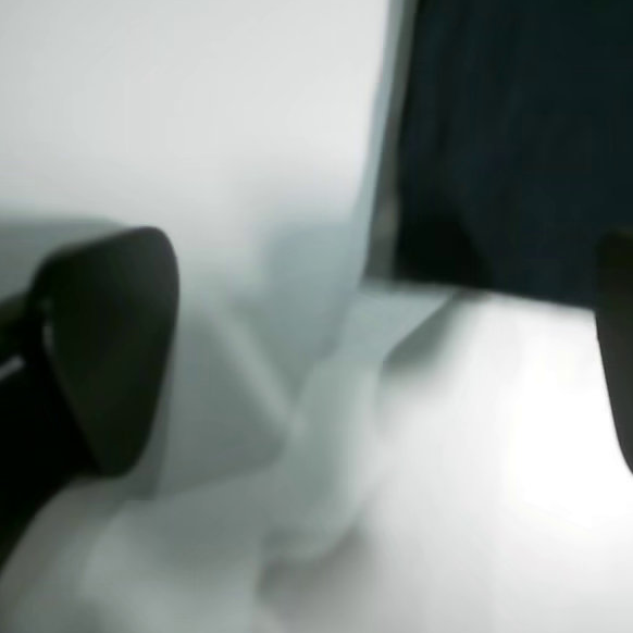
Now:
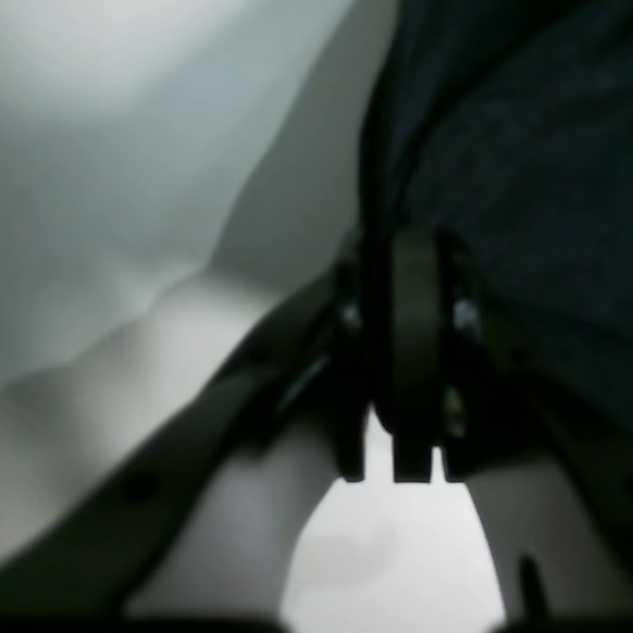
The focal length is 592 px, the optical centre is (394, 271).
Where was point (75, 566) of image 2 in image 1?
on the gripper
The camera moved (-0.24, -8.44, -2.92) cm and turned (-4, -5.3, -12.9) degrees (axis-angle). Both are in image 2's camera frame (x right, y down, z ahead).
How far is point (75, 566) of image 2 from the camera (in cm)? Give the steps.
Same point in image 1: it moves with the camera, so can't triangulate
Depth by eye ≈ 5.2 cm
